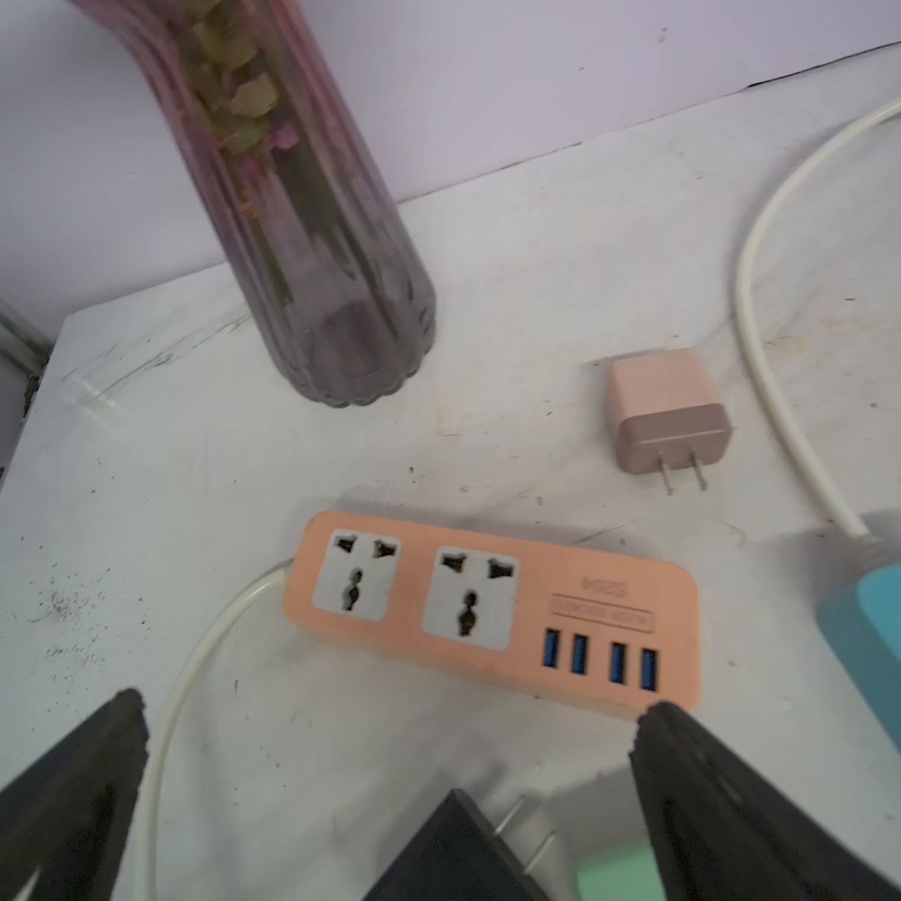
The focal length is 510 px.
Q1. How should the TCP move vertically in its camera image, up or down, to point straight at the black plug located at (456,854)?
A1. down

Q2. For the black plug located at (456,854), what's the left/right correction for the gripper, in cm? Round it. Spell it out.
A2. two centimetres to the right

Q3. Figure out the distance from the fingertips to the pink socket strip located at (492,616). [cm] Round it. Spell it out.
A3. ten centimetres

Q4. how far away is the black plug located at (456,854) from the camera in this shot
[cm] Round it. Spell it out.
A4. sixteen centimetres

